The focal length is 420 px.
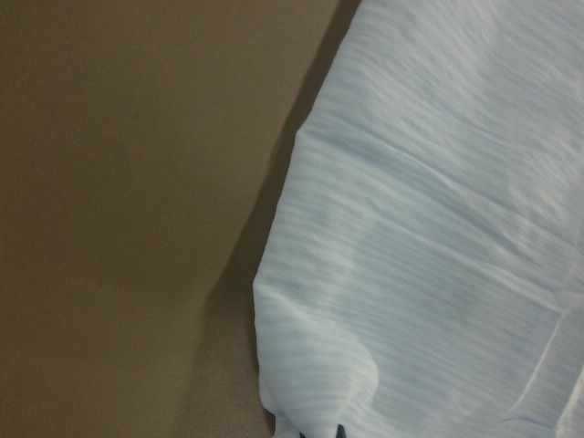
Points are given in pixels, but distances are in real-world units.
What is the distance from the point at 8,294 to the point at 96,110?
6.9 cm

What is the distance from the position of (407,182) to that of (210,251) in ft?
0.285

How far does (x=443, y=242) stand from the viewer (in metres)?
0.188

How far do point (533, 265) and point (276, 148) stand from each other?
137 millimetres

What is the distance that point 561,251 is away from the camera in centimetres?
20.8

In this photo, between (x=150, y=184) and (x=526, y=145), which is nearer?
(x=150, y=184)

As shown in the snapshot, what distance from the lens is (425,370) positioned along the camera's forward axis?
190 millimetres

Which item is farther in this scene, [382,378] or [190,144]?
[382,378]

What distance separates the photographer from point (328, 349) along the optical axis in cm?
16.3

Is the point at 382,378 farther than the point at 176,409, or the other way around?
the point at 382,378

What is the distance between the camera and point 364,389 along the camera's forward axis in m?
0.175

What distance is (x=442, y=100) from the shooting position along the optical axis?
0.182 metres

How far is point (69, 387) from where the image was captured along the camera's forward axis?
151 millimetres

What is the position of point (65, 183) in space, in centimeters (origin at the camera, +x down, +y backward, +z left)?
(-1.3, -14.5, 7.8)

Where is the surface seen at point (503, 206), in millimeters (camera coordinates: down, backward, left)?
(-7, -195, -97)

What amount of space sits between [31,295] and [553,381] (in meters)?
0.239

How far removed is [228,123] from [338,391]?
4.24 inches

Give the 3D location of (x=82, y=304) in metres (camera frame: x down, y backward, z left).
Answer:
(0.029, -0.150, 0.074)

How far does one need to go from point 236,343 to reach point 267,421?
37mm

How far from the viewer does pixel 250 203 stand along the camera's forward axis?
16.4 cm

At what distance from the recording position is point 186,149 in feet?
0.510
